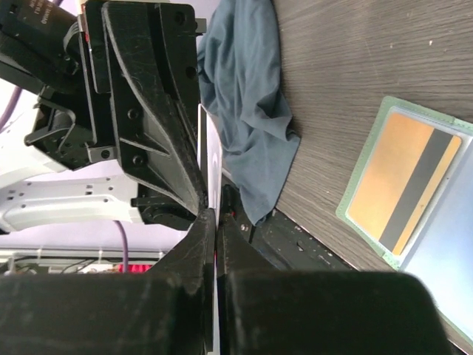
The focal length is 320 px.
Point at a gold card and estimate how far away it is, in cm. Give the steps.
Pixel: (415, 149)
Edge pixels: (368, 234), (428, 124)
Apparent span = √((428 − 368)² + (234 − 124)²) = 125 px
Physical span ≈ 8.5 cm
Distance = focal length × physical span ÷ apparent span = 320 × 8.5 ÷ 125 = 21.8 cm
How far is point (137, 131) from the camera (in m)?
0.198
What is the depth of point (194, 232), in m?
0.114
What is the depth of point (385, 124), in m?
0.228
